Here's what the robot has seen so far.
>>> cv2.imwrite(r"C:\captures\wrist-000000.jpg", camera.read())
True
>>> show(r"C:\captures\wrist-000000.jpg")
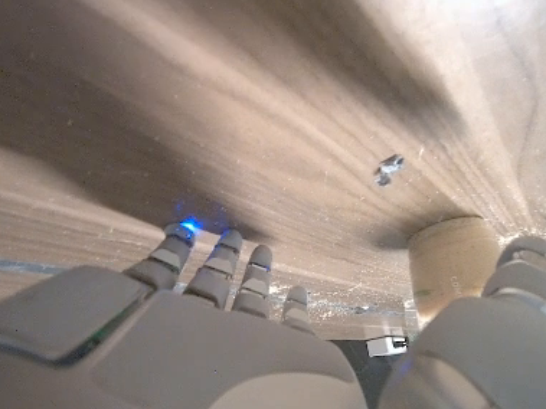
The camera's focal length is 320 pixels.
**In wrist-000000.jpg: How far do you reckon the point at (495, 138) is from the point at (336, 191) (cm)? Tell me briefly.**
Estimated: 6.5 centimeters.

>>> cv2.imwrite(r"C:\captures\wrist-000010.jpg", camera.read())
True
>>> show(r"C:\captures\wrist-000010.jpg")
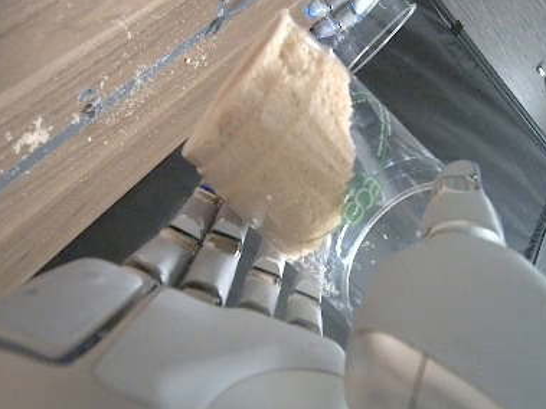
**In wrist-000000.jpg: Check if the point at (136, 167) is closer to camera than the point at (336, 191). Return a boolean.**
True

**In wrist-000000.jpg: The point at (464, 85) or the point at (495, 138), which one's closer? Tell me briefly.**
Should be the point at (464, 85).

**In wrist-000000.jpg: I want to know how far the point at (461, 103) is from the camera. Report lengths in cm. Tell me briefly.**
About 10.7 centimeters from the camera.

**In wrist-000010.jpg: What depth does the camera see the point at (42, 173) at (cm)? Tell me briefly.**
Looks like 31.7 centimeters.

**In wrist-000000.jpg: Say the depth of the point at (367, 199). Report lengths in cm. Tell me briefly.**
14.9 centimeters or so.

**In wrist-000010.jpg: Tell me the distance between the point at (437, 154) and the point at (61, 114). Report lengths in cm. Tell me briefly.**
85.0 centimeters

